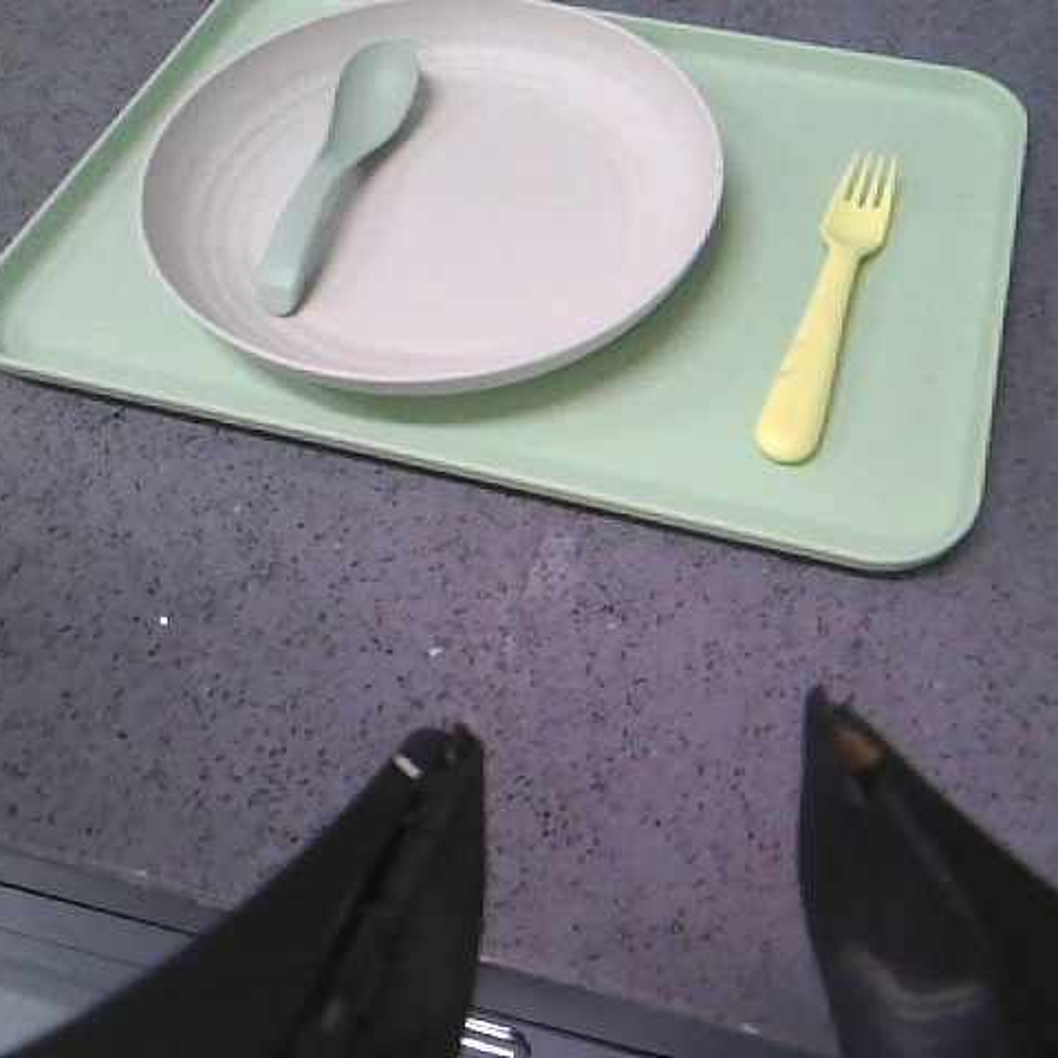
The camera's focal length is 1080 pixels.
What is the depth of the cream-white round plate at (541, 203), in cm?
40.8
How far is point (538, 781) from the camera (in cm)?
31.5
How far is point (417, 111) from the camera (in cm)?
47.9
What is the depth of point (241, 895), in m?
0.298
